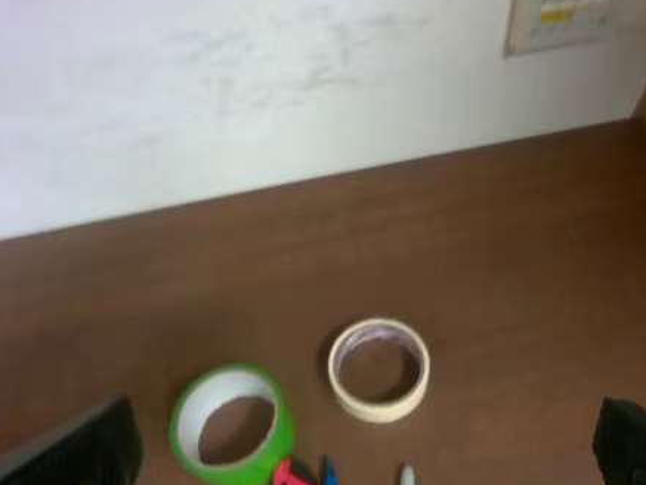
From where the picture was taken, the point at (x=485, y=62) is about 54.6 cm away.
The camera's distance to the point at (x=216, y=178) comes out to 60.9 cm.
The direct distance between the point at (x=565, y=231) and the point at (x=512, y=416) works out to 23.7 cm.
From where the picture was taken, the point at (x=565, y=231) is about 52.9 cm away.
